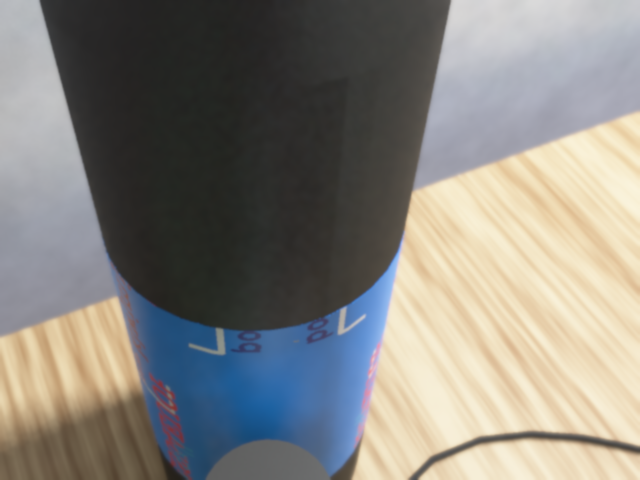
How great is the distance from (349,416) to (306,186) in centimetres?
12.6

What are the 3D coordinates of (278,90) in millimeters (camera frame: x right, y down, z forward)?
(-7, -27, 136)

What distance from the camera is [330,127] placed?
14.6 cm

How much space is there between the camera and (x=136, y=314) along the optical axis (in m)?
0.21

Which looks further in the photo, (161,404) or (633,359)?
(633,359)

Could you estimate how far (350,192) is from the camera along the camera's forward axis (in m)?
0.16

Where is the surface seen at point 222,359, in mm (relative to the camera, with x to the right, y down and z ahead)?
(-26, 32, 205)

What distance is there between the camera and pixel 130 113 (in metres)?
0.14

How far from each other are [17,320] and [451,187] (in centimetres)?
27.7

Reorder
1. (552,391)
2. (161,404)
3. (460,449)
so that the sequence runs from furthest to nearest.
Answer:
(552,391), (460,449), (161,404)

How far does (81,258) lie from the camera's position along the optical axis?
18.01 inches

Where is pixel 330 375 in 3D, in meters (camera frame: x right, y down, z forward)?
(0.003, 0.040, 0.224)

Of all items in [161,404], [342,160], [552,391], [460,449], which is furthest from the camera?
[552,391]

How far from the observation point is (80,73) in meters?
0.15

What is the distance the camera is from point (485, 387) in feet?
1.19

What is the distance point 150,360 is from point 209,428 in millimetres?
31

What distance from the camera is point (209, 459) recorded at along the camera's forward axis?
0.850 feet

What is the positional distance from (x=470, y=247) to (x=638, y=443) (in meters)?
0.13

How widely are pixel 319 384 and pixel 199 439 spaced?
0.170 ft

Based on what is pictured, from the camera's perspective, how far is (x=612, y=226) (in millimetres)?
433

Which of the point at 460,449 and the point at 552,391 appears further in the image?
the point at 552,391
